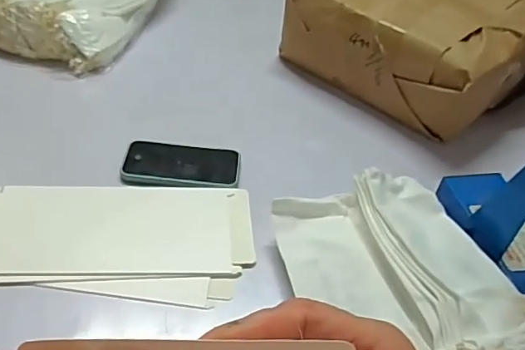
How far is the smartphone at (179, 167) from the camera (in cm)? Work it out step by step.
Edge pixels: (122, 163), (239, 168)
True size across the view ≈ 15.9 cm
Size in pixels = √((239 − 122)² + (168 − 163)²) = 117 px
Focal length ≈ 510 px
Distance = focal length × true size ÷ size in pixels = 510 × 15.9 ÷ 117 = 69.3 cm
